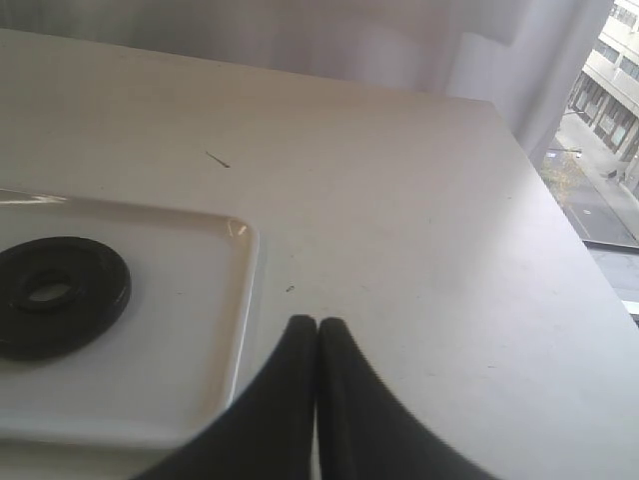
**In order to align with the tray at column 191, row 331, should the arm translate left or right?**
Left

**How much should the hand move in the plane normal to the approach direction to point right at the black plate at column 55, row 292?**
Left: 6.6 in / down: 3.3 in

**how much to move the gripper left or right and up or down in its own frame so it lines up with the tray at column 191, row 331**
Left: 3.2 in / down: 4.3 in

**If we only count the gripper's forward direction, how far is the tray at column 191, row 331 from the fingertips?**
~7.0 in

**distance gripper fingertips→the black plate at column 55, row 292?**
~10.4 in

